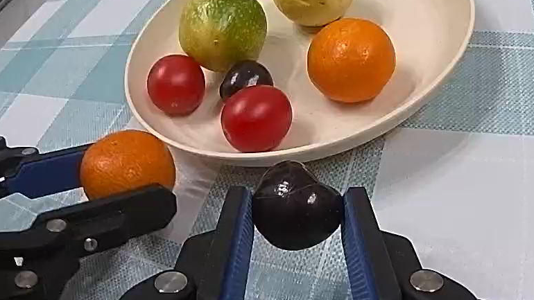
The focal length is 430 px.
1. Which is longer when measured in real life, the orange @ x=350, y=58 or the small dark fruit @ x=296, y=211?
orange
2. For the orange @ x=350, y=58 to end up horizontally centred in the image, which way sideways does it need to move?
left
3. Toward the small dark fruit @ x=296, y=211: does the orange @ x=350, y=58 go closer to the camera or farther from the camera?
closer
